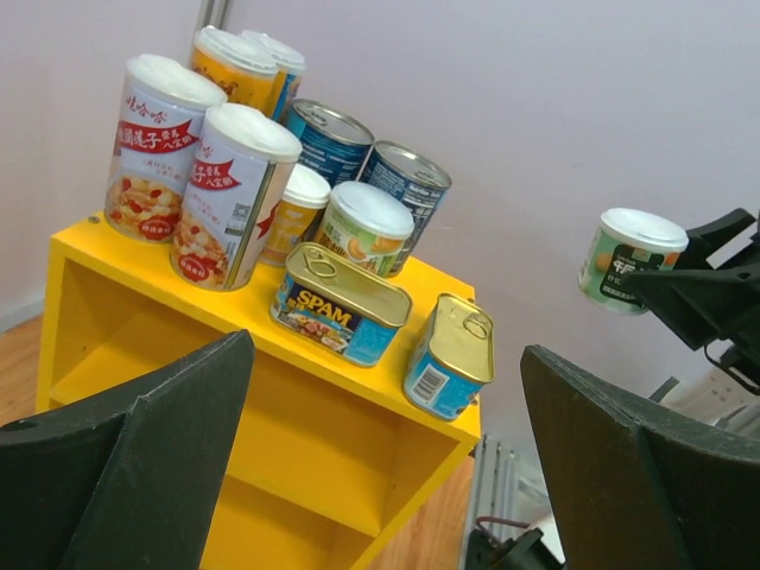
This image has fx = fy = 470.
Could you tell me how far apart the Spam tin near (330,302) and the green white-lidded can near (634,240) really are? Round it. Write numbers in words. Twenty-four centimetres.
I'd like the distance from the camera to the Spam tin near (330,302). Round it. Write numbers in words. Thirty-three centimetres.
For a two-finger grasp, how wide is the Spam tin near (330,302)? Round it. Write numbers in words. Nine centimetres.
